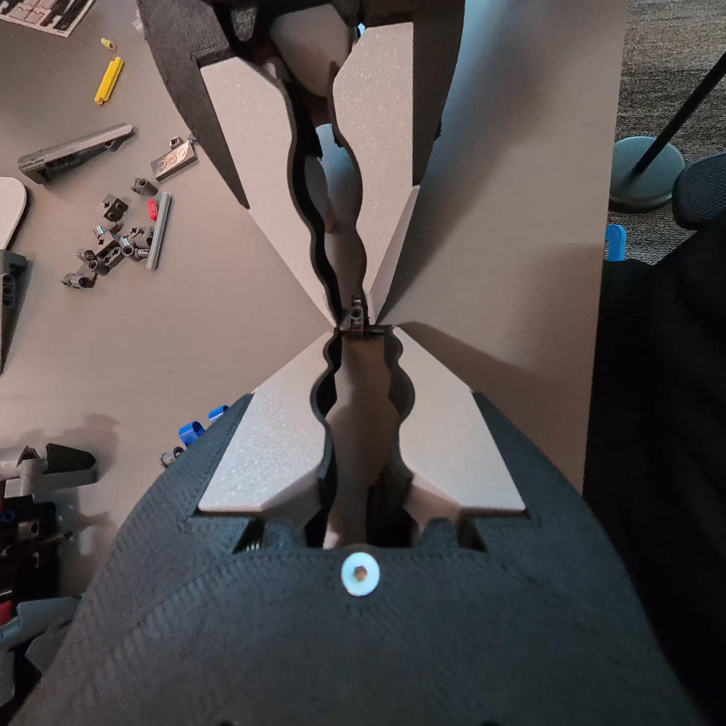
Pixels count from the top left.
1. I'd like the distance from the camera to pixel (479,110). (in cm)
17.3 centimetres
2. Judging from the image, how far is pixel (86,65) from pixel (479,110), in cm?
33.3 centimetres
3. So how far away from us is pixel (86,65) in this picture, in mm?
260 millimetres
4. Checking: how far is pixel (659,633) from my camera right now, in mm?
168 millimetres
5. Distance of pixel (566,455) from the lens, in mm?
127 millimetres
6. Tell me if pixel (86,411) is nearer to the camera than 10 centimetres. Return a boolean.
false
